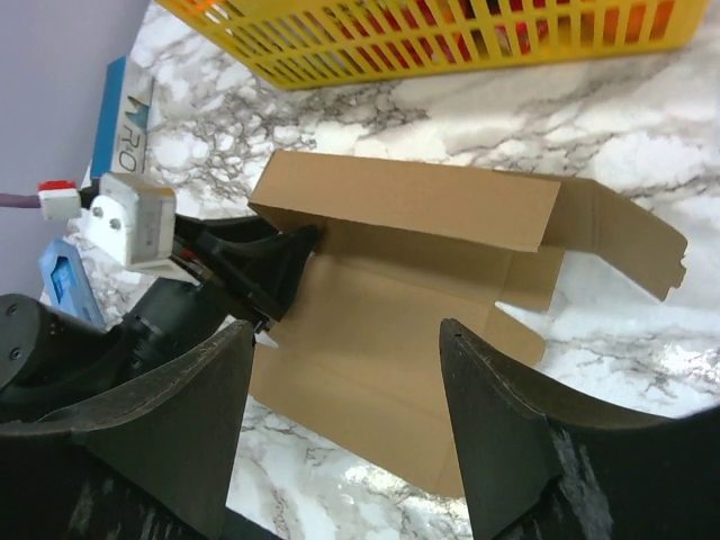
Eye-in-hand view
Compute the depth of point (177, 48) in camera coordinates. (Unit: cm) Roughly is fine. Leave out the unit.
64
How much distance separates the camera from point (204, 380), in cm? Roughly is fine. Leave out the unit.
10
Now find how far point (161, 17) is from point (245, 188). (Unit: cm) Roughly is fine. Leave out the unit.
41
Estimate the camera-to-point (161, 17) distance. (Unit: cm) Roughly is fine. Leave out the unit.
69
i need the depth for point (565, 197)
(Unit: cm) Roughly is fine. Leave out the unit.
25
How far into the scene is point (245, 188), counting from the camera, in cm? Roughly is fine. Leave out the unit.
49
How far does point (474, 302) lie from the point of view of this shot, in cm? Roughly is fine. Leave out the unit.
33
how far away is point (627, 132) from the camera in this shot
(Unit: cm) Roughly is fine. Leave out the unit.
31
